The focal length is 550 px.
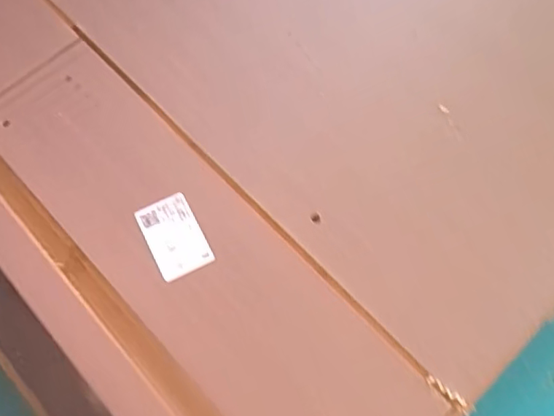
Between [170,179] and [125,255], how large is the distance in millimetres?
73

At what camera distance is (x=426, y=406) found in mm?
385

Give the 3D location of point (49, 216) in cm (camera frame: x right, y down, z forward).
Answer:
(-18.4, 0.7, 43.3)

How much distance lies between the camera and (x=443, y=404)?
387 mm

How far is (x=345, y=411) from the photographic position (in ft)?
1.25

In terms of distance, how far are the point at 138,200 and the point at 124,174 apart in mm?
28

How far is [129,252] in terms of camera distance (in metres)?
0.42

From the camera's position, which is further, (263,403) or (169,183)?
(169,183)

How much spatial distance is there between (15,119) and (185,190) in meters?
0.16

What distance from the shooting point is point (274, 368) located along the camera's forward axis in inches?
15.50

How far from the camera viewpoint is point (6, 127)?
1.479 ft

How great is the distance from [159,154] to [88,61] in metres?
0.12

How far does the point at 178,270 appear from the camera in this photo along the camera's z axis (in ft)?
1.35

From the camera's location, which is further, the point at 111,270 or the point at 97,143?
the point at 97,143

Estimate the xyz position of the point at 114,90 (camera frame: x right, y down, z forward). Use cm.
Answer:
(-14.4, -10.4, 47.6)

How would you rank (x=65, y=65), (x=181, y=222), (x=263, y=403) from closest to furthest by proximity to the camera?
(x=263, y=403) < (x=181, y=222) < (x=65, y=65)

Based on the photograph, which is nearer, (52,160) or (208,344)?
(208,344)

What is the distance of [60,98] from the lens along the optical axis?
0.47 metres

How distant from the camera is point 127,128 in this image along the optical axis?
1.530 ft

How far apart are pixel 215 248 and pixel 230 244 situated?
12 millimetres

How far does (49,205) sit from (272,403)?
237mm

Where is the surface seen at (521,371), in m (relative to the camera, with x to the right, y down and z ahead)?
(0.198, 0.132, 0.461)

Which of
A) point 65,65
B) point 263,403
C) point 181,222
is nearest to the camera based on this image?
point 263,403
